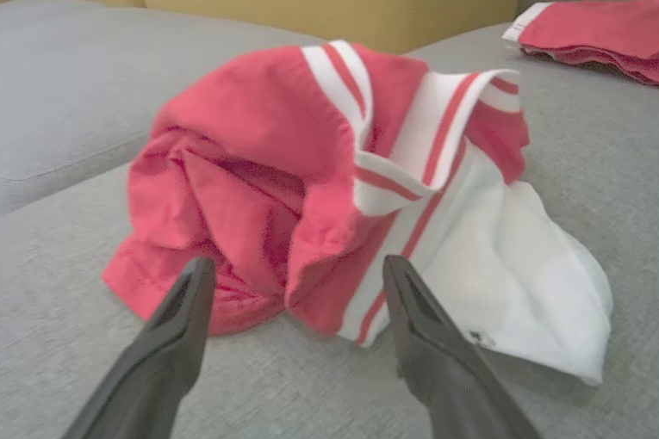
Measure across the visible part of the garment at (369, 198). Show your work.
Real size ≈ 17.9 cm
Opposite edges: (131, 168), (551, 222)
Size in the image = √((551 - 131)² + (222 - 168)²) = 423 px
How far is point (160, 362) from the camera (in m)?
0.074
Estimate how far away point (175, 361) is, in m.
0.078
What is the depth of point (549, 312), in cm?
14.1
